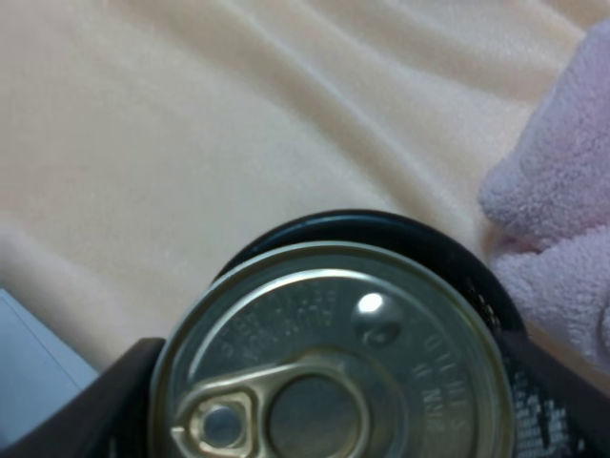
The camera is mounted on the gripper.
<question>Roughly how far is the spot at (x=349, y=285) from the pink cloth @ (x=558, y=230) in the actual scene?</question>
<answer>3.4 inches.</answer>
<question>Less than 8.4 inches between the lens and the tin can @ (x=329, y=366)?</question>
<answer>Yes.</answer>
<question>How much distance lies between the spot at (x=414, y=383) and the tin can @ (x=329, y=366), point to point?</question>
<answer>0.6 inches.</answer>
